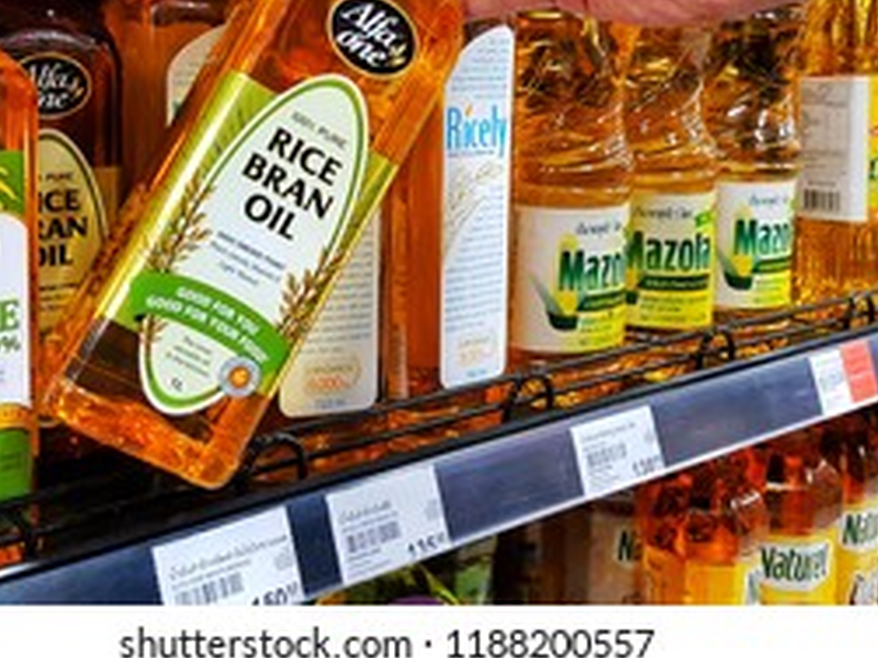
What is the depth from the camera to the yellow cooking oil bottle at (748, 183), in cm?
145.3
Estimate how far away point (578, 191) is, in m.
1.170
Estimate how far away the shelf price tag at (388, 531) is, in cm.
89.8
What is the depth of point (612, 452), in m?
1.062
